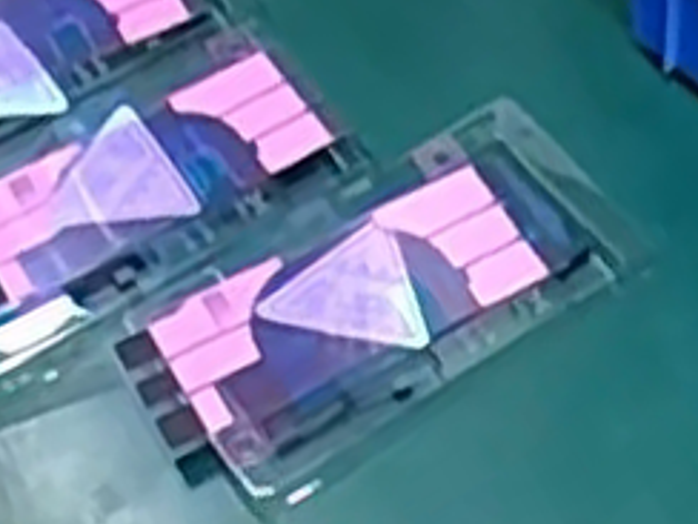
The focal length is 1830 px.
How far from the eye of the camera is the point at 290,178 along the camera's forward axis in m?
0.52

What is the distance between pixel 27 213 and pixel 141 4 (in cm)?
8.1

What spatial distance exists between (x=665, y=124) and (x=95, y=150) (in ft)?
0.53

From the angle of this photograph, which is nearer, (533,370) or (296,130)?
(533,370)

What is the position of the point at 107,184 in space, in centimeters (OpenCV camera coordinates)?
(-6.7, -2.1, 52.0)

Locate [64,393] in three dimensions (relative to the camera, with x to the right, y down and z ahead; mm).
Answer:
(-75, 35, 490)

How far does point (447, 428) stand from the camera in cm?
46.4

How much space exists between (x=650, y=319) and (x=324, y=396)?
3.45 inches

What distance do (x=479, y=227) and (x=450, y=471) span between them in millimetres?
73

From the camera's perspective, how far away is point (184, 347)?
481 millimetres

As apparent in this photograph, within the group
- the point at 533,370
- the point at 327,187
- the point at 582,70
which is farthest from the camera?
the point at 582,70

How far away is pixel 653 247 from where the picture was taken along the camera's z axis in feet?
1.61

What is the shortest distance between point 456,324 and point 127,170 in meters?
0.11

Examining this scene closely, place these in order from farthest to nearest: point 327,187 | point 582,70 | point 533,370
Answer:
point 582,70 → point 327,187 → point 533,370

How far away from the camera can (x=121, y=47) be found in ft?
1.82

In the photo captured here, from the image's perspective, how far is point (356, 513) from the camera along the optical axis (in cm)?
45.6

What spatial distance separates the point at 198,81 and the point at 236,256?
64 millimetres

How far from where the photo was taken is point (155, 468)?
0.47 meters

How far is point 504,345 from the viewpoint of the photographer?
47.7 centimetres

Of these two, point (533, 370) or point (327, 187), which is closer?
point (533, 370)

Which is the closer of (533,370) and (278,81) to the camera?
(533,370)

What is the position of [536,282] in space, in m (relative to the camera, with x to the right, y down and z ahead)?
(0.050, 0.005, 0.484)

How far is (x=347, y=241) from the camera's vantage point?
19.64 inches
